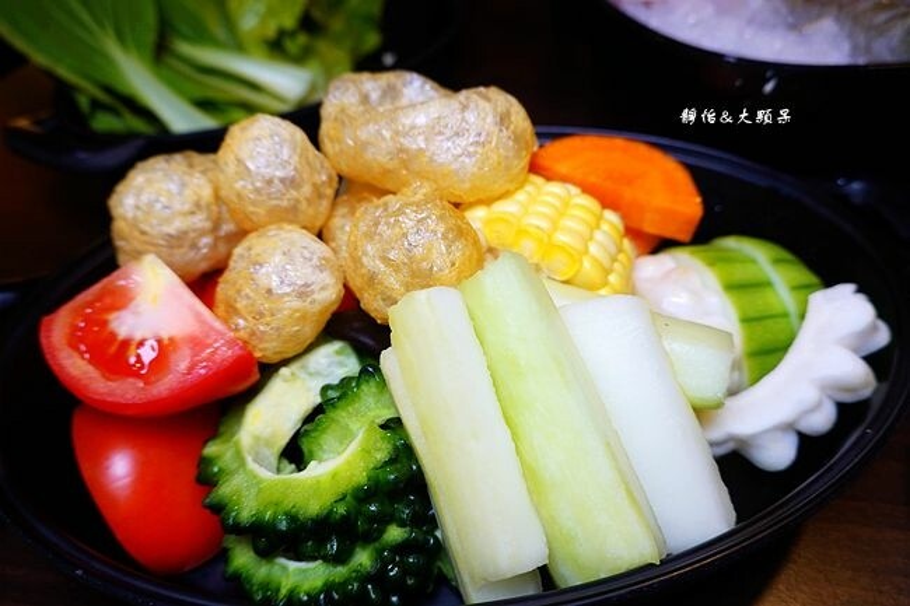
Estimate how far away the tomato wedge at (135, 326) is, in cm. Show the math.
Edges: (76, 398), (207, 307)
Actual size ≈ 4.0 cm
Size in the image = √((207 - 76)² + (398 - 307)²) = 160 px
Focal length ≈ 610 px
Depth = focal length × actual size / size in the image = 610 × 4.0 / 160 = 15.2 cm
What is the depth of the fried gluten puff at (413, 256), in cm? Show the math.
Edges: (348, 286), (469, 222)
Actual size ≈ 3.8 cm
Size in the image = √((469 - 348)² + (286 - 222)²) = 137 px
Depth = focal length × actual size / size in the image = 610 × 3.8 / 137 = 16.9 cm
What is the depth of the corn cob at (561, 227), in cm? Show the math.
Edges: (467, 208), (633, 292)
Actual size ≈ 5.5 cm
Size in the image = √((633 - 467)² + (292 - 208)²) = 186 px
Depth = focal length × actual size / size in the image = 610 × 5.5 / 186 = 18.0 cm
